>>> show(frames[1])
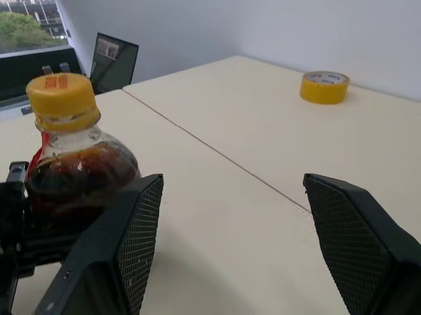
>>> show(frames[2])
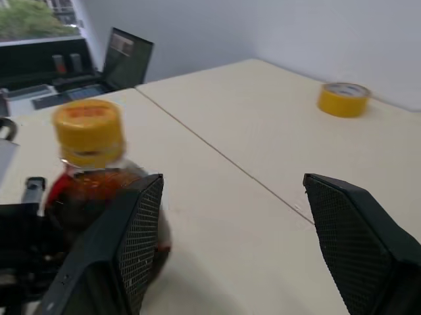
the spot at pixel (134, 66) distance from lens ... 86 cm.
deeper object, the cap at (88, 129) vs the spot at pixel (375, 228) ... The cap at (88, 129).
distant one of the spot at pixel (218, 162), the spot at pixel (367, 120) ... The spot at pixel (367, 120).
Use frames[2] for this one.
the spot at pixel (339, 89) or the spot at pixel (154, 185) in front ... The spot at pixel (154, 185).
